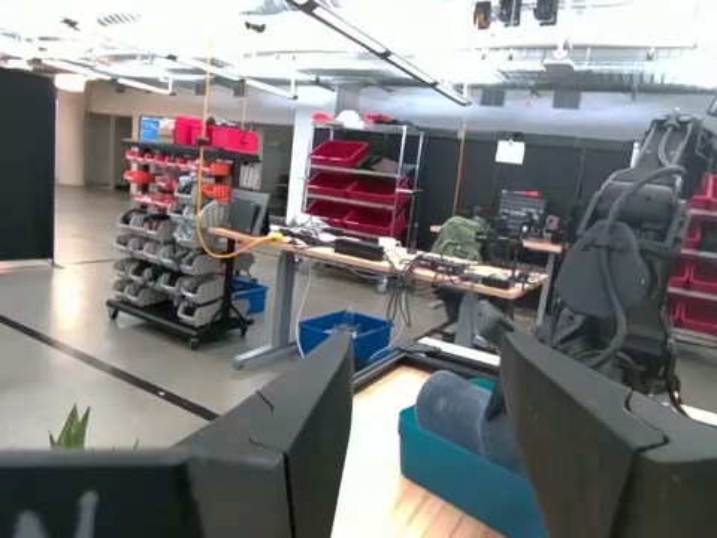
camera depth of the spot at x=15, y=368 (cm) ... 290.4
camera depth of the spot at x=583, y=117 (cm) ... 512.7
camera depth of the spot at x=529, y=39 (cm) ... 473.9
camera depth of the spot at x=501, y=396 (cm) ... 49.2
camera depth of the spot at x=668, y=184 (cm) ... 43.2
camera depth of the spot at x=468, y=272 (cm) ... 251.8
